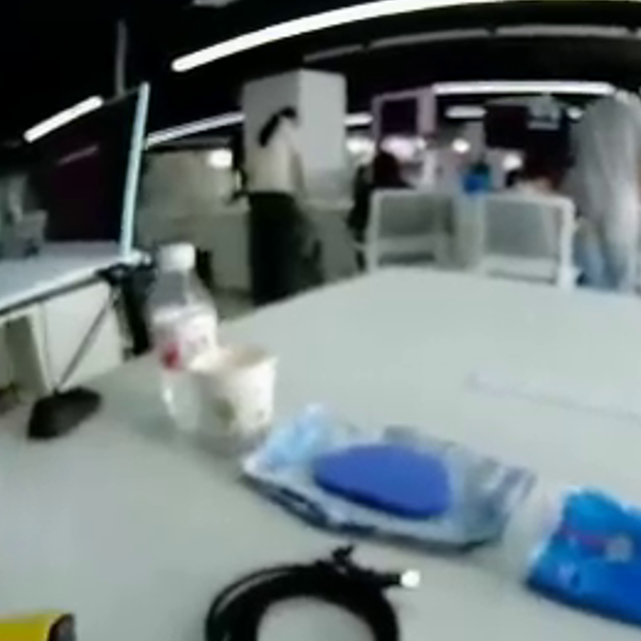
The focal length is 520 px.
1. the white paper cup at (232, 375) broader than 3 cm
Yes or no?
yes
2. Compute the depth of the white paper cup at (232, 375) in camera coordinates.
41.8 cm
